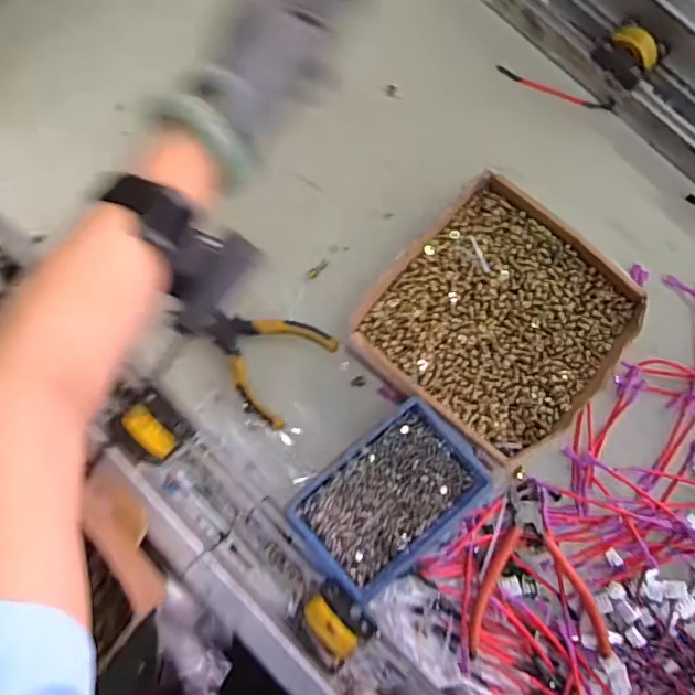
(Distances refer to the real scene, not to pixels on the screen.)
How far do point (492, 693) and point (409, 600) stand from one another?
10.0 centimetres

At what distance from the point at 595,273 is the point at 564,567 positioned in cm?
25.8

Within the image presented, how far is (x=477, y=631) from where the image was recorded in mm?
503

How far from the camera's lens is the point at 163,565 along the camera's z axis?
0.46 meters

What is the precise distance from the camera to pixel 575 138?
63.8 cm

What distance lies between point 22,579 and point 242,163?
247 mm

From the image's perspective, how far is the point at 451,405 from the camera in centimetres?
53.5

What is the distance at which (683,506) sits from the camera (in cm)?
55.0

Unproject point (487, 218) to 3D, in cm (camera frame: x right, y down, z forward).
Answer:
(12.9, -11.9, 57.6)

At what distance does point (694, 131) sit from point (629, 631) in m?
0.46

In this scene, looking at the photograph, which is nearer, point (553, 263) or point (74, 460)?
point (74, 460)

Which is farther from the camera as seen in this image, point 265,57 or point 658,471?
point 658,471

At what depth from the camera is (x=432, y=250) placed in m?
0.57

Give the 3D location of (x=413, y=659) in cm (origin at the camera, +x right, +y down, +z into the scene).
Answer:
(5.1, 24.4, 48.8)

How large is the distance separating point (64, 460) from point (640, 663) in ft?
1.55

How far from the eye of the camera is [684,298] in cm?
59.1

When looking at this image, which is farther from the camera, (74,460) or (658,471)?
(658,471)

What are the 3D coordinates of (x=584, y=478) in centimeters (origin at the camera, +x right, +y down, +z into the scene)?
(20.9, 11.5, 55.0)

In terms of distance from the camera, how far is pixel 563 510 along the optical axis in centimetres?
54.6

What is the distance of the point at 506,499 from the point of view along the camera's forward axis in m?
0.54

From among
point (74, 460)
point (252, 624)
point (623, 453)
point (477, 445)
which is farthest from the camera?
point (623, 453)

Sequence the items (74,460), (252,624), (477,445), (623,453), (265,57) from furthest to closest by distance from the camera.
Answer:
(623,453) > (477,445) > (252,624) > (265,57) > (74,460)
